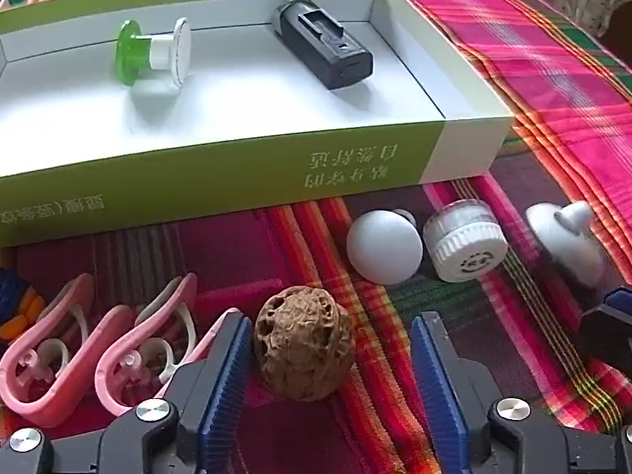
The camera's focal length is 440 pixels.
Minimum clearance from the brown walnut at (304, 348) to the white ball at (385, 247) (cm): 2.5
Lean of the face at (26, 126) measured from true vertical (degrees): 89
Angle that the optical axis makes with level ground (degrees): 53
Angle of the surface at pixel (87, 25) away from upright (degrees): 7
